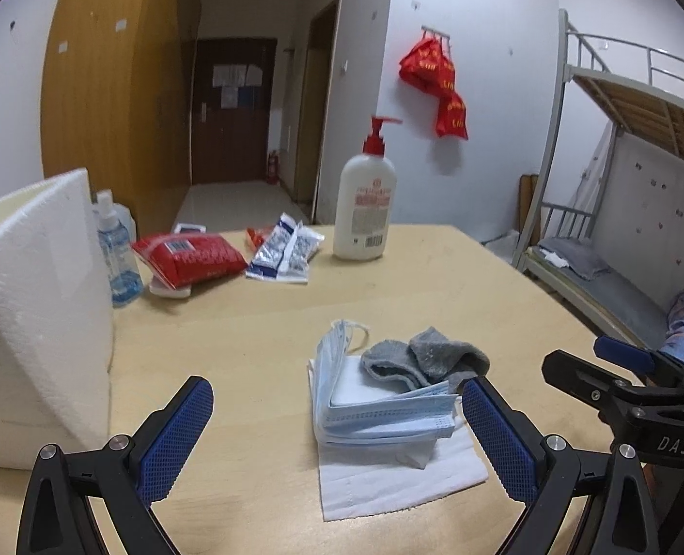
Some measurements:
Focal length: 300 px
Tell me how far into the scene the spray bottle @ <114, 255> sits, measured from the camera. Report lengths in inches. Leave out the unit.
9.9
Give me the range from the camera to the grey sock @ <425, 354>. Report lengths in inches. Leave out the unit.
8.4
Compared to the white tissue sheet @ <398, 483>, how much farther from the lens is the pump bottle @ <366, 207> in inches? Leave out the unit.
8.7
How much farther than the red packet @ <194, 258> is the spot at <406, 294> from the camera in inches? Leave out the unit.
2.7
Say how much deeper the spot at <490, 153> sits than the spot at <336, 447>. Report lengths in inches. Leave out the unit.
62.9
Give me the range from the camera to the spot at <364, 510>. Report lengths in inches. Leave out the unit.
5.5
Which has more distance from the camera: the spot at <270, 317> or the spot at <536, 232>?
spot at <536, 232>
